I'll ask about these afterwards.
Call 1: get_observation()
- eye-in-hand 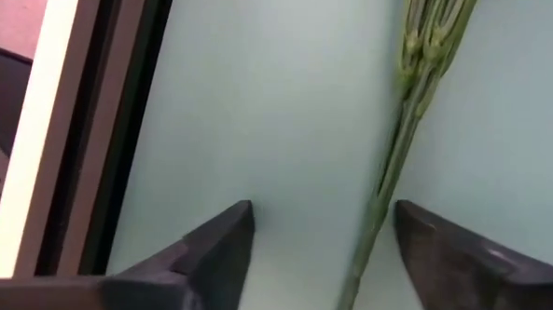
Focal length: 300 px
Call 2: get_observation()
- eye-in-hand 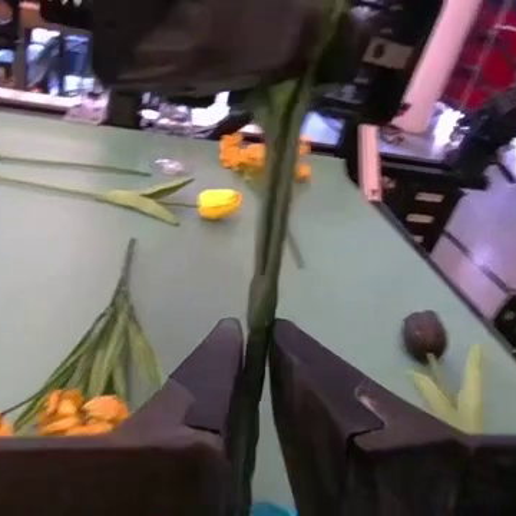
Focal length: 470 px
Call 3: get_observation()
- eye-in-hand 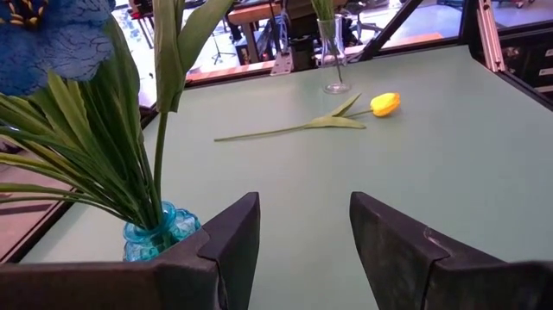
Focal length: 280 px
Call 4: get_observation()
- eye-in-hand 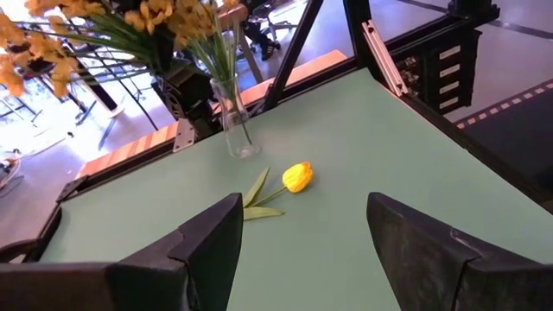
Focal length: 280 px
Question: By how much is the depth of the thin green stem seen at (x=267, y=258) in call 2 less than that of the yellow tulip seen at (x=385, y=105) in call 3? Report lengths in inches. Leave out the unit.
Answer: 13.7

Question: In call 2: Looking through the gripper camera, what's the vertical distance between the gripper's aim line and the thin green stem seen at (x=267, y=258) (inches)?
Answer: up 0.8

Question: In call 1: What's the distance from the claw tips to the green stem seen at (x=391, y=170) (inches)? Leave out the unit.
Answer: 1.1

